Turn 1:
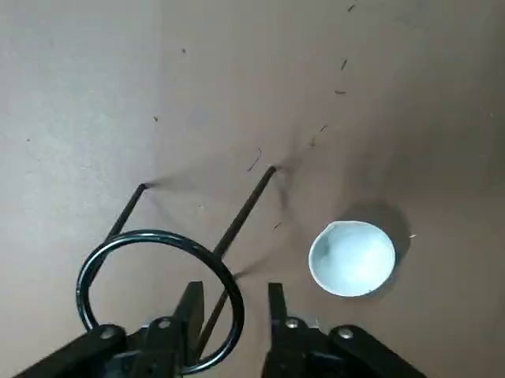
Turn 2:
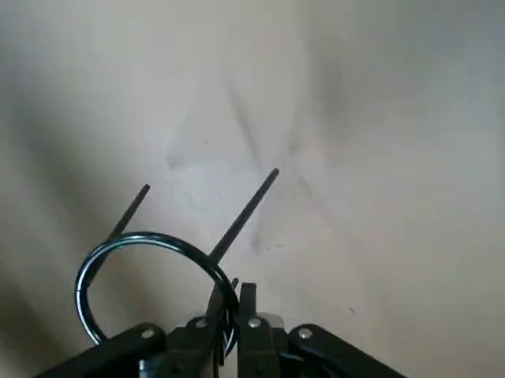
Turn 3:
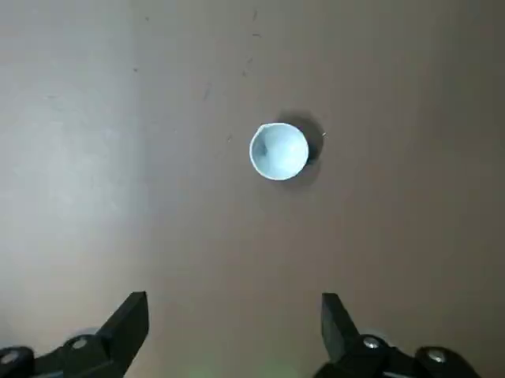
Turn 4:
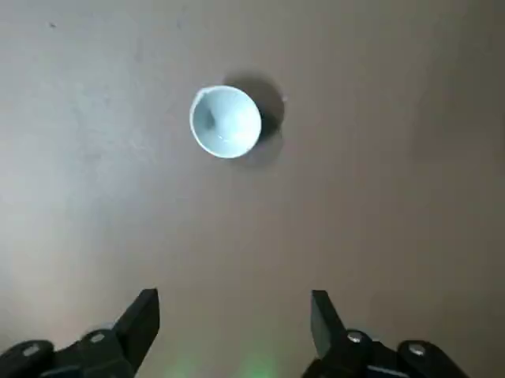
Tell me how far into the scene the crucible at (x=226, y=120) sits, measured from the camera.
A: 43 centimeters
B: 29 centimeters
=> B
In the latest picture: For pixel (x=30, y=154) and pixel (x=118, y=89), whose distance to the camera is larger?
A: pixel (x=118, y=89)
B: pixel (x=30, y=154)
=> B
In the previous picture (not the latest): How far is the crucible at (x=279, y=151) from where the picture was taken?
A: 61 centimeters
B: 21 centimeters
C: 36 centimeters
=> C
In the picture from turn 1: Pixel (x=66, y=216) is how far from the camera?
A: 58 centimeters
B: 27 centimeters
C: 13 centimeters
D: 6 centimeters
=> B
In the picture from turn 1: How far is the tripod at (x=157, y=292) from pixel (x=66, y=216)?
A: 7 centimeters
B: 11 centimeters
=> B
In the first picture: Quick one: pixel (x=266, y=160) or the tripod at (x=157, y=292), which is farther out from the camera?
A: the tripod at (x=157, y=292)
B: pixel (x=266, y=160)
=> A
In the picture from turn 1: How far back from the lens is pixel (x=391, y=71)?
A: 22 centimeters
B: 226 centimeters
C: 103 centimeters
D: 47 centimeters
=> A
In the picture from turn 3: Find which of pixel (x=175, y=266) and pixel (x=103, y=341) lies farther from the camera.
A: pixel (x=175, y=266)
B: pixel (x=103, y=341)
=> A
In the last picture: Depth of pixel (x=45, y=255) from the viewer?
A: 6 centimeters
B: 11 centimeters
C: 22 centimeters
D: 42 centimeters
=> D
